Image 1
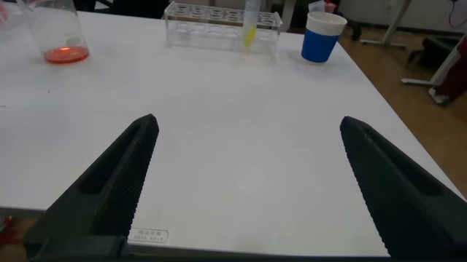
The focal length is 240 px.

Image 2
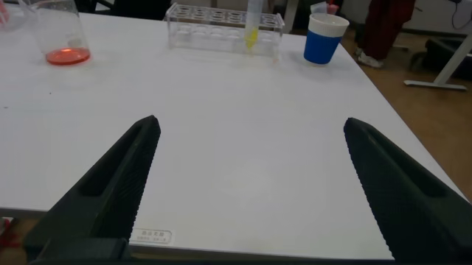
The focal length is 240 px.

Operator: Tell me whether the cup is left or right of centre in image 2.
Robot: right
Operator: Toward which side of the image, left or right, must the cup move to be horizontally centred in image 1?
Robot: left
